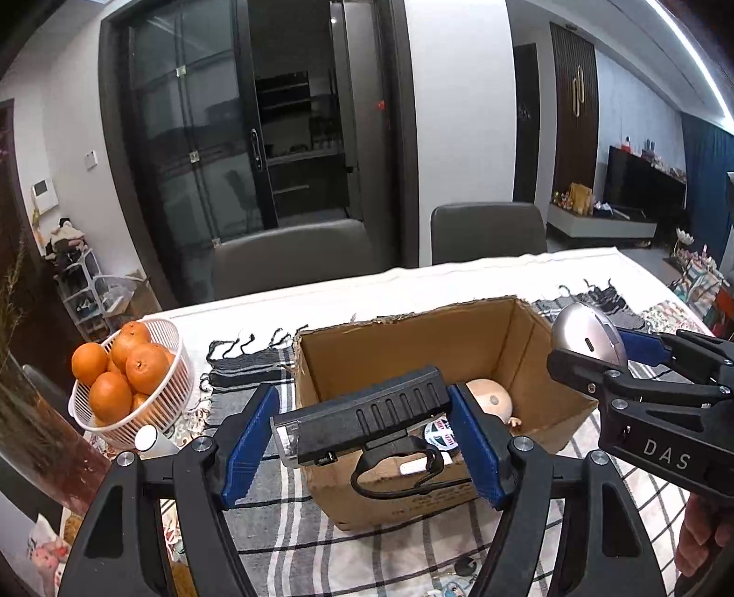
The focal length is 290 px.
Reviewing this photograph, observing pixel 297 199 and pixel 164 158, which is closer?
pixel 164 158

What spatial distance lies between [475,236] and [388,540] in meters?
0.67

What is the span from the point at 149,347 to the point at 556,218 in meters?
2.97

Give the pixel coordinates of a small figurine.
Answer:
(451, 591)

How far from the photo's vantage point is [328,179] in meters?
3.06

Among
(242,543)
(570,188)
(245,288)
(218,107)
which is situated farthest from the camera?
(570,188)

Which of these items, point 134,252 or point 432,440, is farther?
point 134,252

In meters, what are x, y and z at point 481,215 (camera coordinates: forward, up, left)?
(0.682, 0.217, -0.296)

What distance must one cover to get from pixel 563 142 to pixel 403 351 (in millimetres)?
2898

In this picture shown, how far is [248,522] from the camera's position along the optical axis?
0.22 metres

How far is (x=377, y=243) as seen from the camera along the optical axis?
1724 millimetres

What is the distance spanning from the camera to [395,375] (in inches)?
11.74

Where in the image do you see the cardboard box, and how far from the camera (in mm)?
(412, 349), 282 mm

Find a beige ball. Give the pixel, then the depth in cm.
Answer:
(493, 397), 28.8 cm

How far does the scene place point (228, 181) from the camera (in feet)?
4.09

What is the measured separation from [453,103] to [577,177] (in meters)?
2.02

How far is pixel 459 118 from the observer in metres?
1.16

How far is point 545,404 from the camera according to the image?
0.24m

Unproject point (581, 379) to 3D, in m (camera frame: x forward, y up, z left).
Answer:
(0.104, -0.037, -0.102)

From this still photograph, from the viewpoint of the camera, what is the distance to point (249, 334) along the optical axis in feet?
1.59
